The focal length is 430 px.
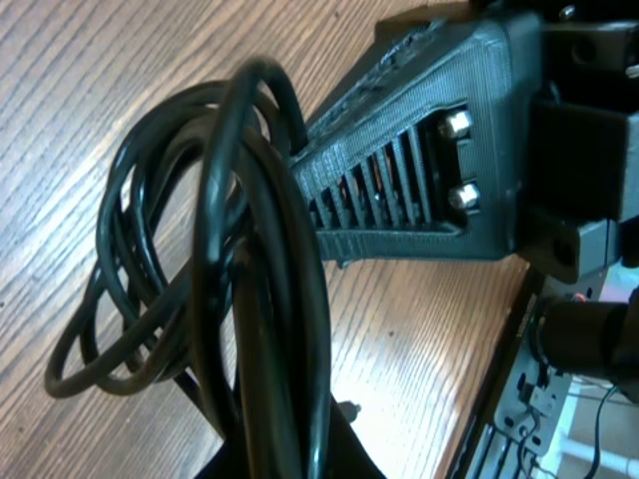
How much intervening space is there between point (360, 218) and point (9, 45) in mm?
277

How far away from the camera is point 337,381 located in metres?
0.33

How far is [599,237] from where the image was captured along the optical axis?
0.365ft

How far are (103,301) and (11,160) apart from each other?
104 millimetres

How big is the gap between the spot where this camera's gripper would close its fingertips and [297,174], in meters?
0.05

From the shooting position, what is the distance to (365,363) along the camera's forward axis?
346mm

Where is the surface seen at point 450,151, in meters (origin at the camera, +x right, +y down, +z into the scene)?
(0.035, -0.024, 0.117)

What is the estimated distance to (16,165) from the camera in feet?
0.85

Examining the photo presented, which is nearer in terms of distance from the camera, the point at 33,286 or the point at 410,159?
the point at 410,159

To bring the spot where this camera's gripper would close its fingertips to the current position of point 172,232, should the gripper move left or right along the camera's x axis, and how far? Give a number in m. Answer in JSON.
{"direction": "left", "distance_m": 0.096}

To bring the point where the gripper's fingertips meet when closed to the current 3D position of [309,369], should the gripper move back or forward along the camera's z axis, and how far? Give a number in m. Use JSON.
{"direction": "back", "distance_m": 0.024}

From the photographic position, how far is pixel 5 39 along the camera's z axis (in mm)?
263

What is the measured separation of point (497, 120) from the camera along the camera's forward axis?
11.3 cm

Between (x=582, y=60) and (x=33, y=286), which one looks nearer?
(x=582, y=60)

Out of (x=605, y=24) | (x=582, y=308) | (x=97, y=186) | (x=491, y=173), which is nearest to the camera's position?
(x=605, y=24)

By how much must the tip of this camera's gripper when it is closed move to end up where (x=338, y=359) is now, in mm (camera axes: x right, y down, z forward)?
(20, 59, 241)

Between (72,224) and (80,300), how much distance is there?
49 millimetres

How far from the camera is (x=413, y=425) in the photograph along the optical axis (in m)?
0.36

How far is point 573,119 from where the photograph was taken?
108 mm

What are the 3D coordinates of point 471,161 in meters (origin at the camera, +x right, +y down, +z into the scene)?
(0.041, -0.021, 0.117)

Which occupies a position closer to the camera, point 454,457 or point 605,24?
point 605,24

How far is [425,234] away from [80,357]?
0.24 m

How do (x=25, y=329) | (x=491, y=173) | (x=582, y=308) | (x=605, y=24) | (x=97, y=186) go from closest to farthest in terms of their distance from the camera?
(x=605, y=24)
(x=491, y=173)
(x=25, y=329)
(x=97, y=186)
(x=582, y=308)

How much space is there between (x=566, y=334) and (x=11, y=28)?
0.46 meters

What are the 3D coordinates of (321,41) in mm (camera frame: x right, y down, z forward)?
(1, -165, 361)

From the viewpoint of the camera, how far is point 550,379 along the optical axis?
38.1cm
